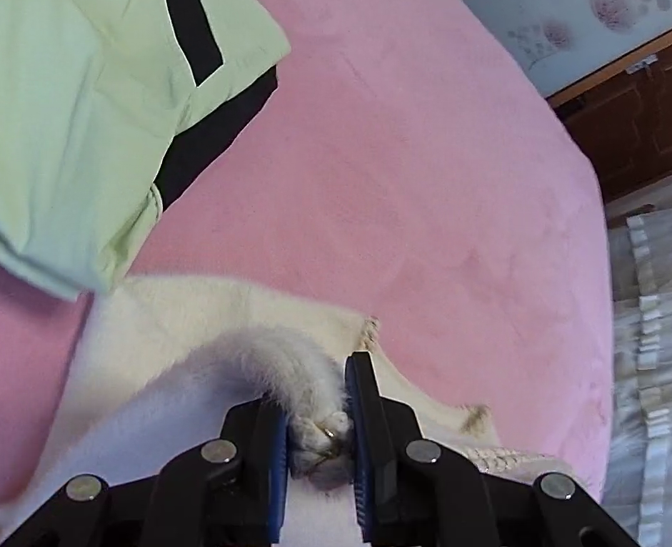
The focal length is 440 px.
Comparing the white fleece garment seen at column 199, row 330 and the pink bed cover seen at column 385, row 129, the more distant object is the pink bed cover.
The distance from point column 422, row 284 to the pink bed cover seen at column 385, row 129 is 9 in.
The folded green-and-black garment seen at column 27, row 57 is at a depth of 7 in.
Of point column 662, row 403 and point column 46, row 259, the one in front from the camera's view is point column 46, row 259.
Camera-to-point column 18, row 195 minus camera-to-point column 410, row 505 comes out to 4 in.
